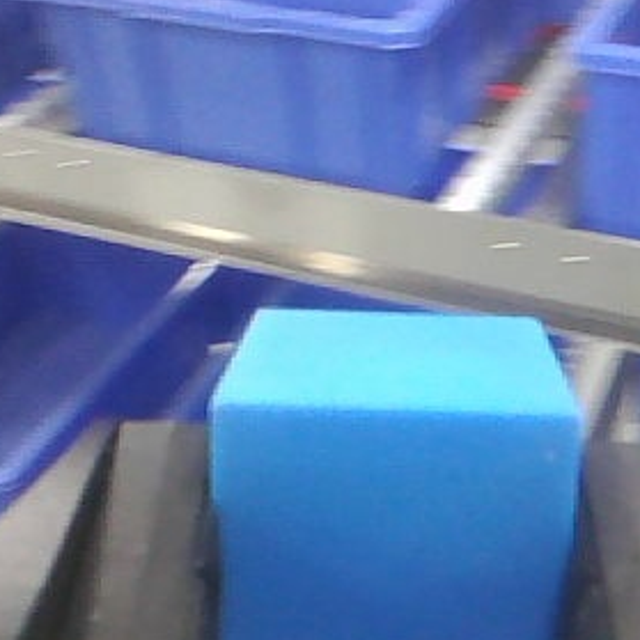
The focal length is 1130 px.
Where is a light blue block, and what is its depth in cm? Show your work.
Location: (393, 514)
Opposite edges: (216, 517), (576, 533)
Apparent size = sqrt((576 - 216)**2 + (533 - 517)**2) = 360 px
Real size ~ 3.3 cm
Distance from the camera = focal length * real size / apparent size = 1130 * 3.3 / 360 = 10.4 cm
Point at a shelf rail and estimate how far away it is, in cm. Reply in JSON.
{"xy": [345, 242], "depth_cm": 97.0}
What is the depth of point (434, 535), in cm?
10.4
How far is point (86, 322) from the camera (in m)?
1.720
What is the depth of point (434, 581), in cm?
10.7
